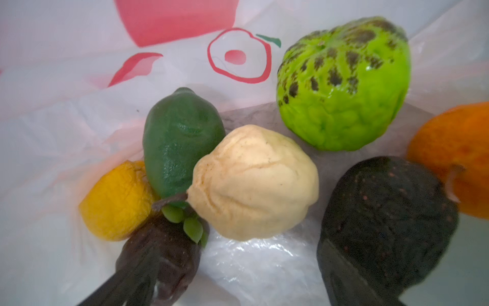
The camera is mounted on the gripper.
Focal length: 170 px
(1) Width of the cream-white fruit at (x=254, y=182) please. Round it.
Solution: about 0.06 m
